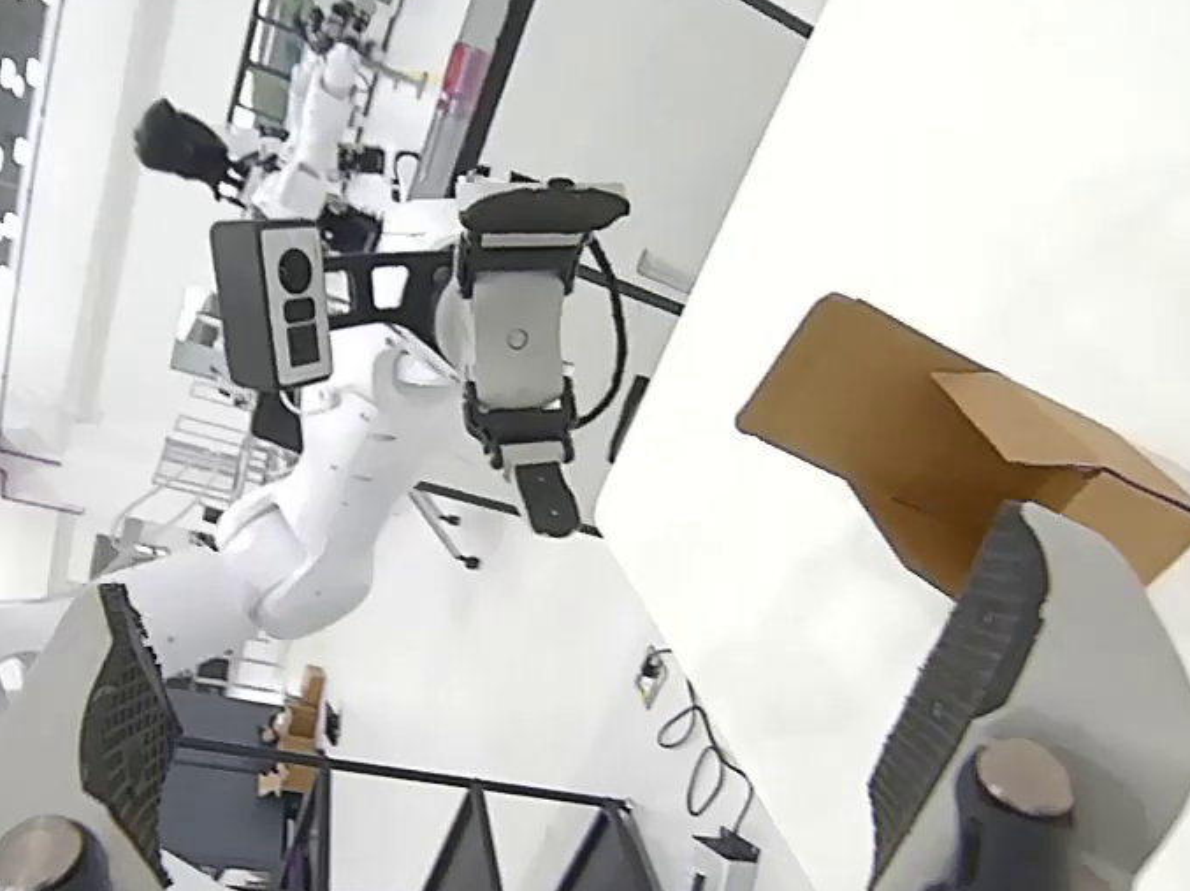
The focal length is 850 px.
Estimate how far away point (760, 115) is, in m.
1.040
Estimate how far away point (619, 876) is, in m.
1.883
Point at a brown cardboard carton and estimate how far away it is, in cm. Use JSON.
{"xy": [934, 436], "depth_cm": 40.4}
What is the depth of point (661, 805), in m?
1.926
